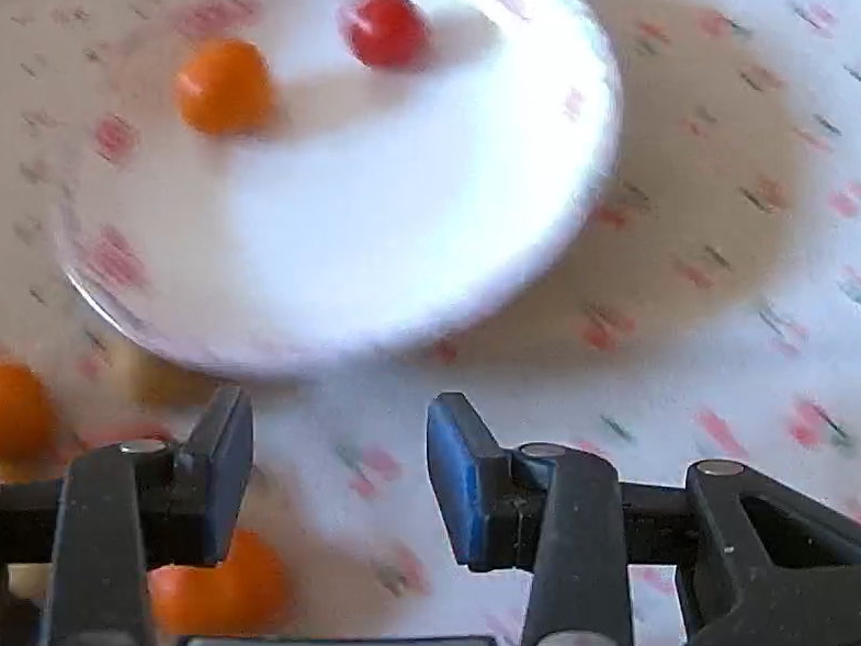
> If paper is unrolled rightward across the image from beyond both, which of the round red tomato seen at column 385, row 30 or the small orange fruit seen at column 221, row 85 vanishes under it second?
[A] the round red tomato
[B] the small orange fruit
A
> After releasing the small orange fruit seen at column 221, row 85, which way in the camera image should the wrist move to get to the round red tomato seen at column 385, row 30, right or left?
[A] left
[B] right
B
